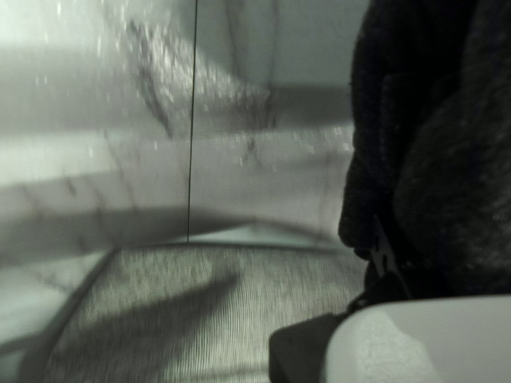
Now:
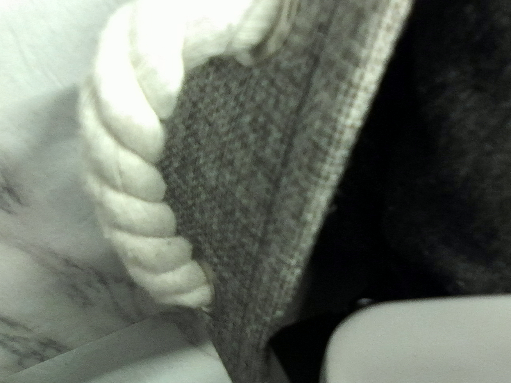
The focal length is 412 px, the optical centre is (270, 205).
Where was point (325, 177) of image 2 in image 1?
out of view
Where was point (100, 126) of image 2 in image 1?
out of view
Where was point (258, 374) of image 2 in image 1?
moved
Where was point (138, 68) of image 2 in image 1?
out of view
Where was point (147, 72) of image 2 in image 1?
out of view
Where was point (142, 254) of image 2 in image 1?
out of view
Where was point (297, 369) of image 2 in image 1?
on the gripper
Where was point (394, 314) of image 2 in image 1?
on the gripper
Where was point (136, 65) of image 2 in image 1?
out of view
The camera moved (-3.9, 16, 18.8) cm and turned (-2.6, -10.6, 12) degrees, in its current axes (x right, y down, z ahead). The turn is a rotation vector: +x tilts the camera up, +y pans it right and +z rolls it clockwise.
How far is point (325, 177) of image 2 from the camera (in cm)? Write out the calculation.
In image 1: out of view, so can't triangulate
Depth ≈ 7.2 cm
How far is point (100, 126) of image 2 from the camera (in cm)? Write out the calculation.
In image 1: out of view, so can't triangulate
Depth ≈ 8.1 cm
